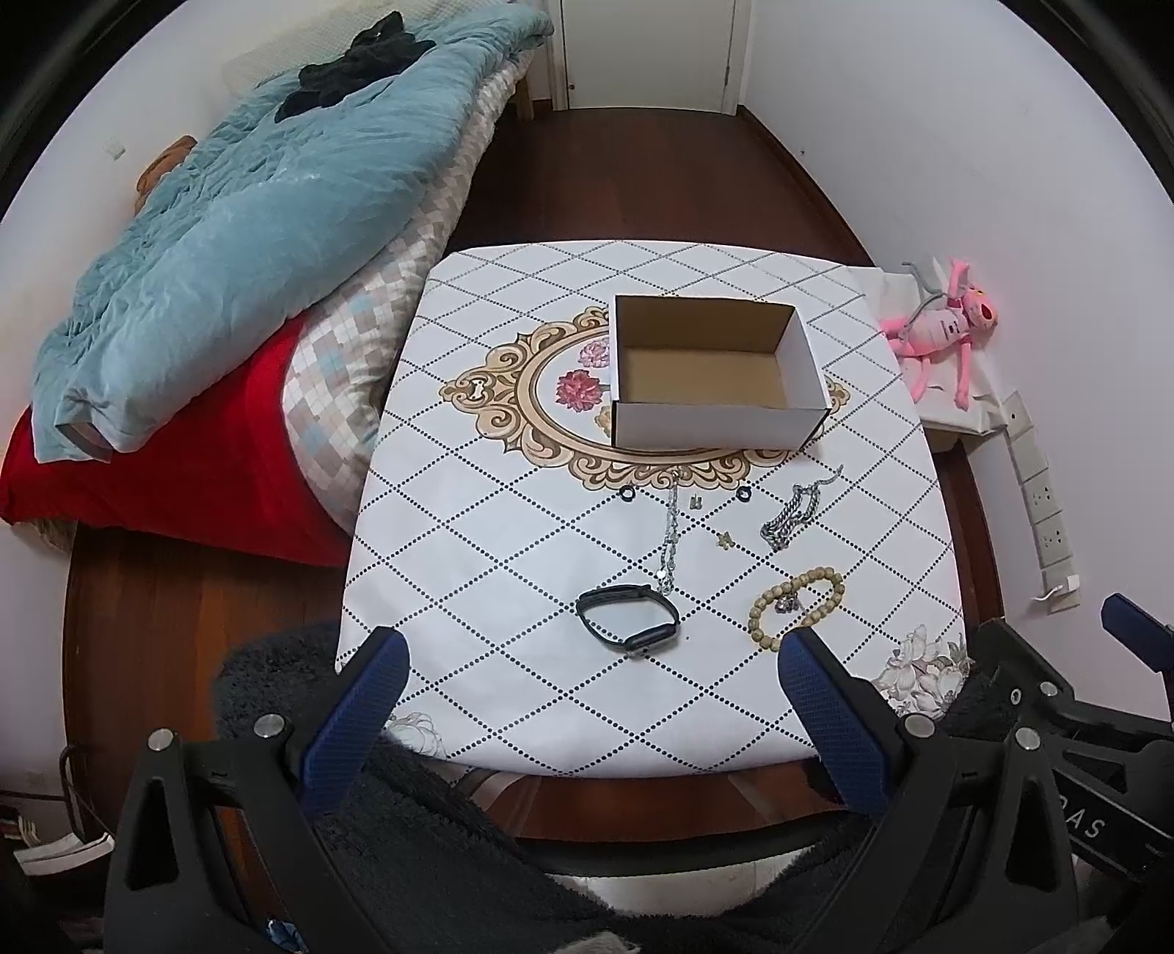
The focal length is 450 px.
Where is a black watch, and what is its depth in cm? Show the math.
Pixel: (628, 617)
Edge pixels: (582, 625), (679, 614)
Span in pixels = √((679 − 582)² + (625 − 614)²) = 98 px
Actual span ≈ 7.5 cm
Distance = focal length × actual span ÷ span in pixels = 450 × 7.5 ÷ 98 = 34.4 cm
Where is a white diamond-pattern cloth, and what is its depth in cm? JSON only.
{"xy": [514, 588], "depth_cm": 34.8}
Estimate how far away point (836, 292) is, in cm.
47.0
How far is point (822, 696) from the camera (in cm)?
8.4
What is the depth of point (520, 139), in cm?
150.0
